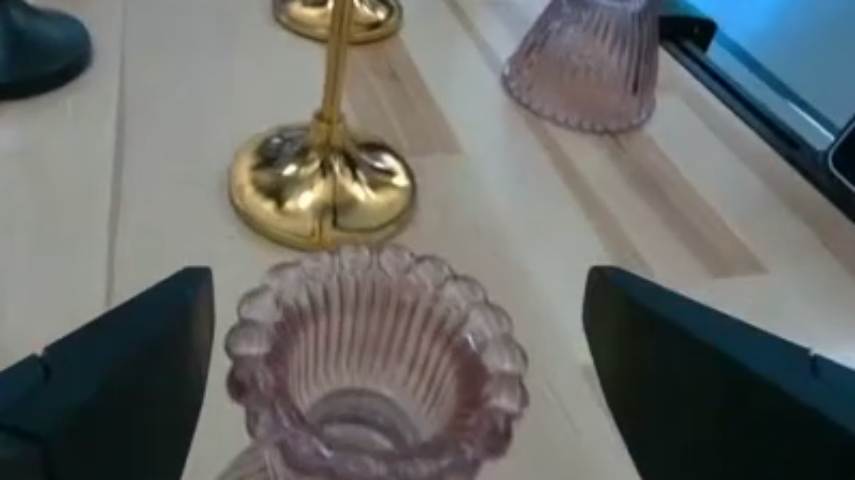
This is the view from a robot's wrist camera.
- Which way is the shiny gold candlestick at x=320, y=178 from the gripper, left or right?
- Left.
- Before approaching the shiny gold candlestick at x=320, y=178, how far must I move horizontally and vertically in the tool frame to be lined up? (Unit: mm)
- Left by 18 millimetres, then down by 25 millimetres.
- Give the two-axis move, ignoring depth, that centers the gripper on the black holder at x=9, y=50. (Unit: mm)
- Left by 148 millimetres, then up by 10 millimetres.
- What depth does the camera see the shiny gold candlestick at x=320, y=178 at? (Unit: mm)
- About 241 millimetres.
